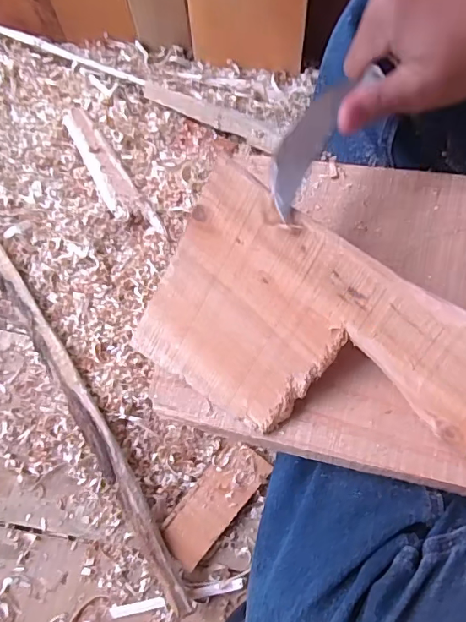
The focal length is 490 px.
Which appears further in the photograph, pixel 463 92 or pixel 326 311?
pixel 463 92

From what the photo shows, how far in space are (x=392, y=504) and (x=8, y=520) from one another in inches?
14.11

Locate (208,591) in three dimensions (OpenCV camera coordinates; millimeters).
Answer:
(-22, 251, 410)

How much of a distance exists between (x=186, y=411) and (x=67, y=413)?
0.706 feet

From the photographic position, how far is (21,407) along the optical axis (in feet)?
1.56

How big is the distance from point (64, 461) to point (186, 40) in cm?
45.5

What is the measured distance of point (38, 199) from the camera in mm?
548

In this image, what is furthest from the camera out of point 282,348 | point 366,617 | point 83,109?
point 83,109

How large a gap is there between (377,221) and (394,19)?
10.8 centimetres

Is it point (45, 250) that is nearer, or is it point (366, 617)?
point (366, 617)

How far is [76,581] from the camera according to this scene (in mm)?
421

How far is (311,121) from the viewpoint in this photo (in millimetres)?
294

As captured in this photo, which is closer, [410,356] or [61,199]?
[410,356]

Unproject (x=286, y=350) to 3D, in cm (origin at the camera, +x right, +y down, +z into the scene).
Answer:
(3.0, 2.3, 27.1)

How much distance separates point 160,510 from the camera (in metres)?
0.43

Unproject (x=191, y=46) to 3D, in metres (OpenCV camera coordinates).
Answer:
(-0.043, -0.280, 0.580)

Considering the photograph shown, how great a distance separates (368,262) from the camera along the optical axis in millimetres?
253

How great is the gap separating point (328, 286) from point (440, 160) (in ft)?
0.52

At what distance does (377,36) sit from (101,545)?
439 millimetres

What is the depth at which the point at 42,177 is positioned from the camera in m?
0.56

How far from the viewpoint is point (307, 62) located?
0.58m

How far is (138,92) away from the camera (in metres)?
0.58

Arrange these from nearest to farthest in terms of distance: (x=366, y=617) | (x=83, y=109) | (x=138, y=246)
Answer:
(x=366, y=617), (x=138, y=246), (x=83, y=109)
